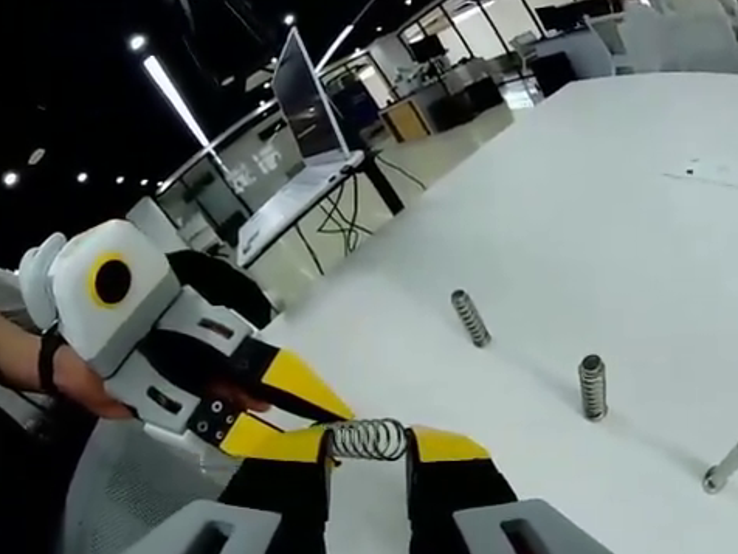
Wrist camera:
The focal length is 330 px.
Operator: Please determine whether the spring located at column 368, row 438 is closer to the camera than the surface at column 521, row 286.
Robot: yep
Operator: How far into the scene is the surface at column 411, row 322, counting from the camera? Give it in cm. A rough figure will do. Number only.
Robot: 36
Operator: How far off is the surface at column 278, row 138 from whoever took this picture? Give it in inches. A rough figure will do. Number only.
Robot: 211
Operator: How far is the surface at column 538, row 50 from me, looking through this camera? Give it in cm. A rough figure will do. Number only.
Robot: 324
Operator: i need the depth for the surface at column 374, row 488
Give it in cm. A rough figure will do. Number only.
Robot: 21
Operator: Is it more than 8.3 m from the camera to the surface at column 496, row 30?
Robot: nope
